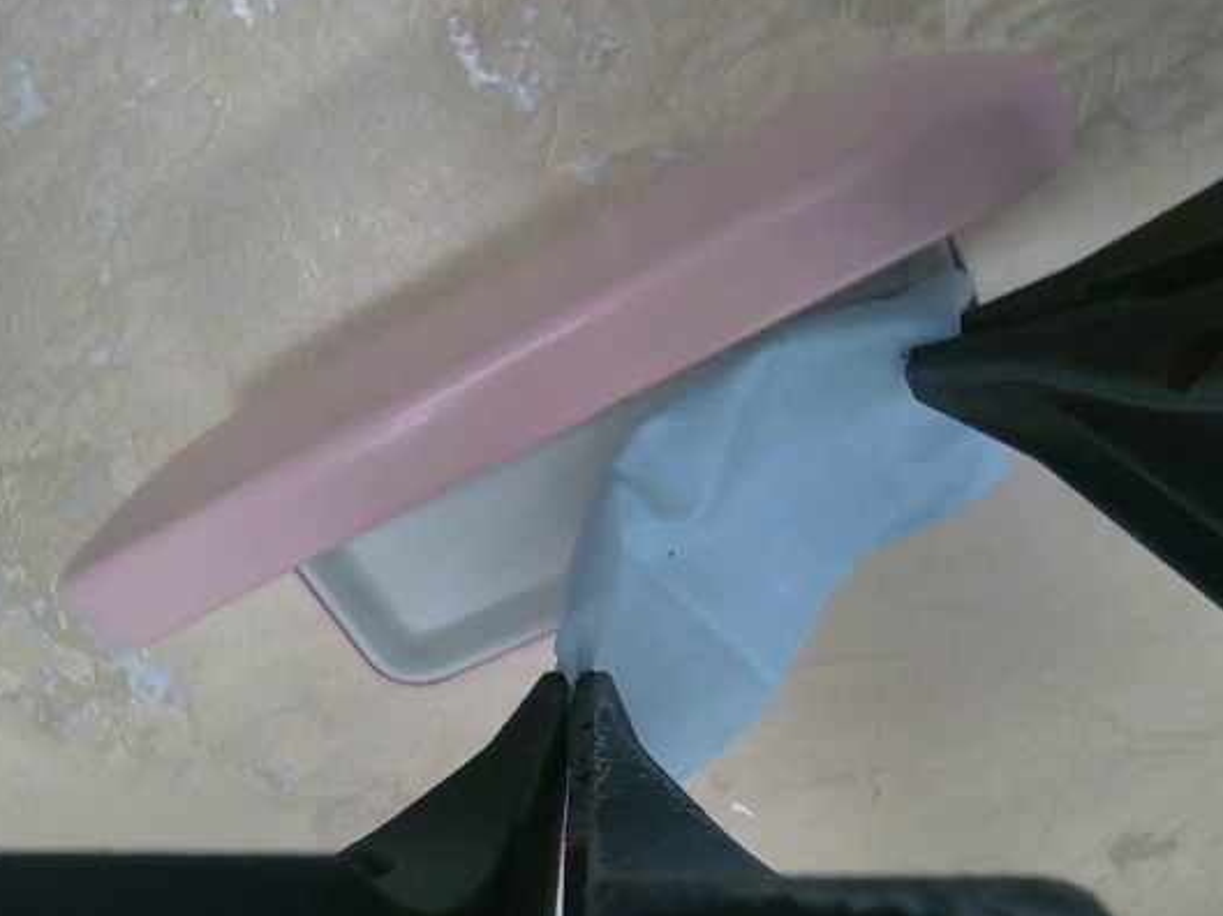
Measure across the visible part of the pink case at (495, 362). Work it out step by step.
True size ≈ 15.5 cm
Edges: (61, 585), (1055, 76)
Size in pixels = sqrt((1055 - 61)^2 + (585 - 76)^2) = 1117 px
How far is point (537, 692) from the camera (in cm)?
13.3
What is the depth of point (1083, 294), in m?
0.13
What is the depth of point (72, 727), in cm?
24.7
